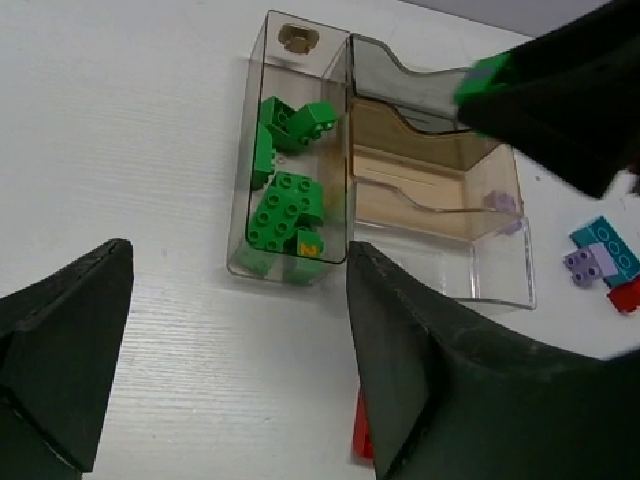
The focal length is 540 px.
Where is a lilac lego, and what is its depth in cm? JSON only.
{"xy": [590, 263], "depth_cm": 50.7}
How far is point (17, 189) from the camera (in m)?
0.407
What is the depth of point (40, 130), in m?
0.434
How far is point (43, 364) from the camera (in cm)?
8.9
